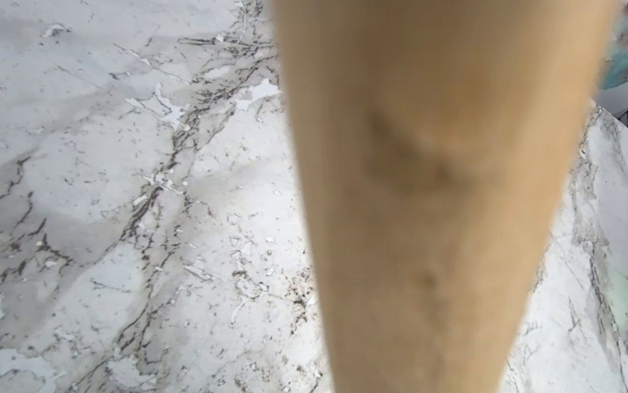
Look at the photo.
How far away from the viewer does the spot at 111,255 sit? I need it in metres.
0.187 metres
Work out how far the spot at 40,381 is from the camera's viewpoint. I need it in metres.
0.156 metres
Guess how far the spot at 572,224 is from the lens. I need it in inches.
11.6 inches
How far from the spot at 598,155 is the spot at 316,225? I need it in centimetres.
42.7 centimetres
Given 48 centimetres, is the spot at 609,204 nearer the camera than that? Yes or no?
Yes
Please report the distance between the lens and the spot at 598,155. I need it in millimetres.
365 millimetres
